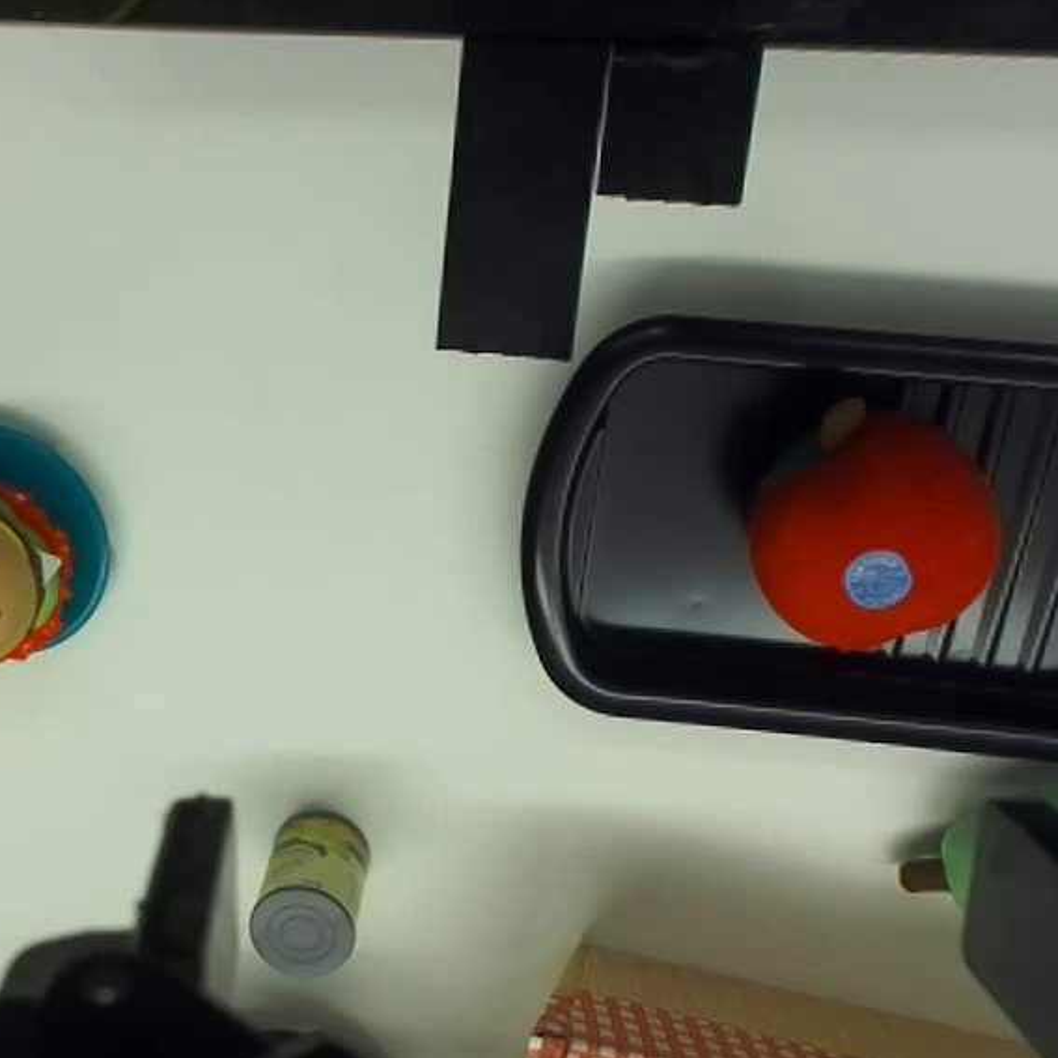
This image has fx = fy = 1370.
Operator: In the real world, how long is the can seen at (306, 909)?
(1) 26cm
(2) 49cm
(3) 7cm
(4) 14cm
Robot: (3) 7cm
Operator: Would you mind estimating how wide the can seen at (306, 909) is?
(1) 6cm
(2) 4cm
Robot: (2) 4cm
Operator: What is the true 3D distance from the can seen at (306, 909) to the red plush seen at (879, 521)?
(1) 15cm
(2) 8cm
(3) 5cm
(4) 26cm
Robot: (4) 26cm
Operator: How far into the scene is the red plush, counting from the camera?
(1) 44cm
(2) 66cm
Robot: (1) 44cm
